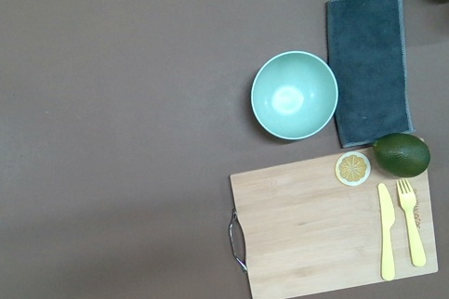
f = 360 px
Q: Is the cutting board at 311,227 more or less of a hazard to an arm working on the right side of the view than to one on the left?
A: more
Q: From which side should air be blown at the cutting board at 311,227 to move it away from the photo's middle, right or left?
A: left
